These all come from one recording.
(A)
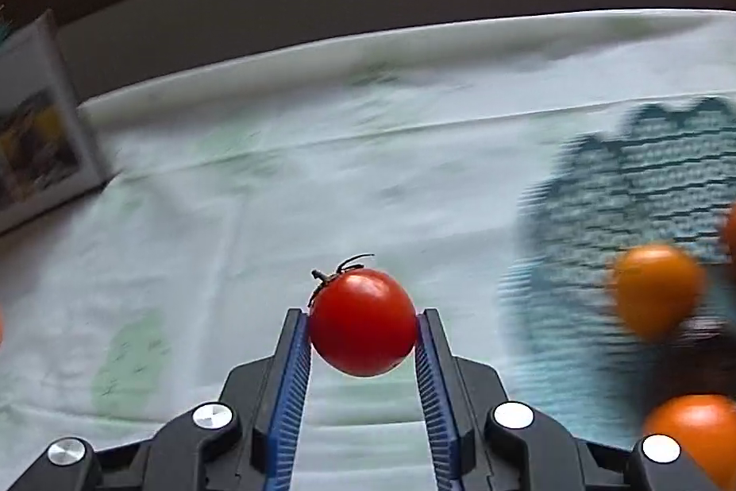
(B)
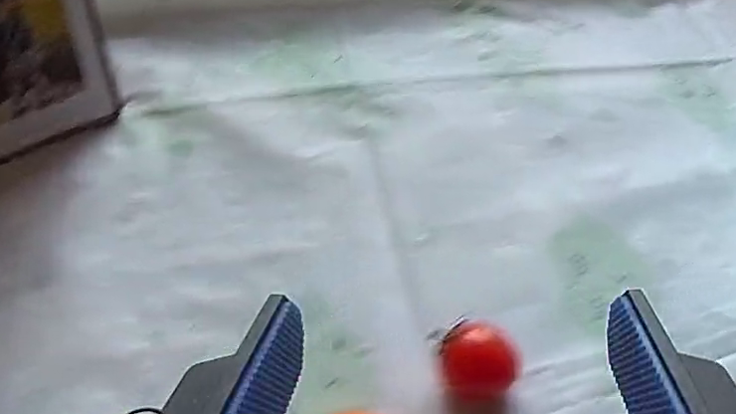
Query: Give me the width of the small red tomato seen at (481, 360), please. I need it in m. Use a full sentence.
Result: The breadth of the small red tomato seen at (481, 360) is about 0.026 meters.
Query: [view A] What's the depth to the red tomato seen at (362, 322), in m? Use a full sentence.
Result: The camera sees the red tomato seen at (362, 322) at a depth of 0.113 meters.
